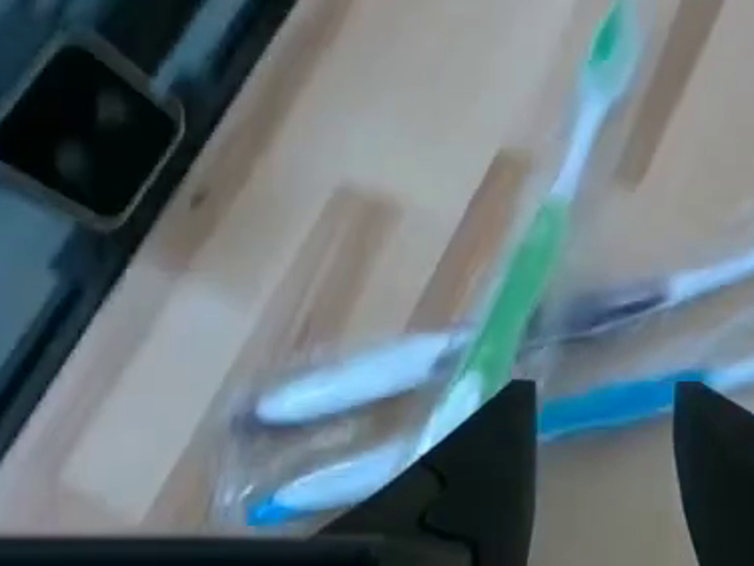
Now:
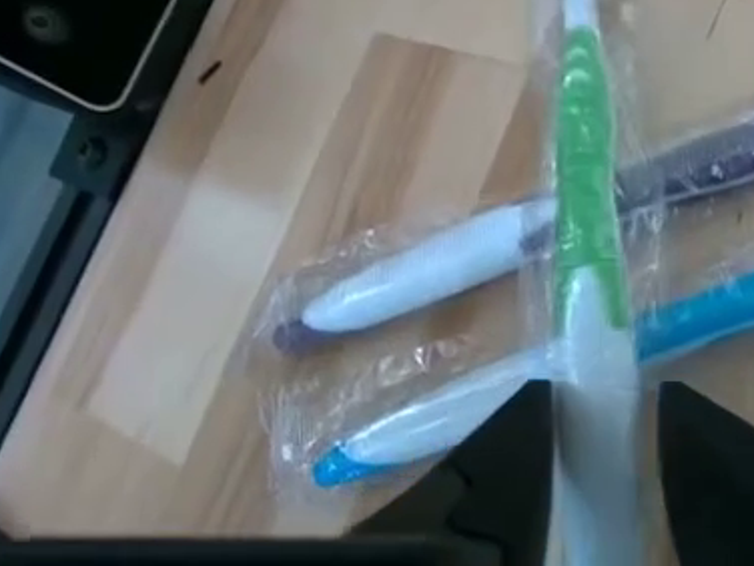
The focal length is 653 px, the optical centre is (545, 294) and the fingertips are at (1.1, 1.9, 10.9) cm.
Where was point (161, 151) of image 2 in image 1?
[151, 256]
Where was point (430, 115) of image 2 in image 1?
[377, 252]
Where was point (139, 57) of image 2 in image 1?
[140, 186]
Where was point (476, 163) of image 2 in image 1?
[408, 296]
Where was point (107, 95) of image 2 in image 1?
[111, 210]
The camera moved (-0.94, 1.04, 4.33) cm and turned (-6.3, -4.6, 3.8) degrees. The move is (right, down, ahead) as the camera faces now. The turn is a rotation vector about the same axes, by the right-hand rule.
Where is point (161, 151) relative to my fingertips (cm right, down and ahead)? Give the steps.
Match in image 1: (151, 256)
Lens distortion: small
Corrected for the turn = (151, 256) rotated by (6.3, 4.6, -3.8) degrees = (212, 210)
Shift in y = 210 - 151 = 59 px
Pixels from centre = 210 - 294 = -84 px
Depth = (focal length * move down - pixels from centre * move ahead) / shift = (653 * 1.04 - (-84) * 4.33) / 59 = (679.12 - (-363.72)) / 59 = 1042.84 / 59 = 17.7 cm
Right of the camera = (x - centre x) * depth / focal length = (161 - 545) * 17.7 / 653 = -10.4 cm
Down from the camera = (y - centre y) * depth / focal length = (151 - 294) * 17.7 / 653 = -3.9 cm
Offset = (right, down, depth) - fingertips = (-10.4, -3.9, 17.7) - (1.1, 1.9, 10.9) = (-11.5, -5.8, 6.8) cm
Between the fingers? no
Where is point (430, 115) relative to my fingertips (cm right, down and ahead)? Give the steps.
Match in image 1: (377, 252)
Lens distortion: small
Corrected for the turn = (377, 252) rotated by (6.3, 4.6, -3.8) degrees = (425, 190)
Shift in y = 190 - 115 = 75 px
Pixels from centre = 190 - 294 = -104 px
Depth = (focal length * move down - pixels from centre * move ahead) / shift = (653 * 1.04 - (-104) * 4.33) / 75 = (679.12 - (-450.32)) / 75 = 1129.44 / 75 = 15.1 cm
Right of the camera = (x - centre x) * depth / focal length = (430 - 545) * 15.1 / 653 = -2.7 cm
Down from the camera = (y - centre y) * depth / focal length = (115 - 294) * 15.1 / 653 = -4.1 cm
Offset = (right, down, depth) - fingertips = (-2.7, -4.1, 15.1) - (1.1, 1.9, 10.9) = (-3.8, -6.0, 4.2) cm
Between the fingers? no
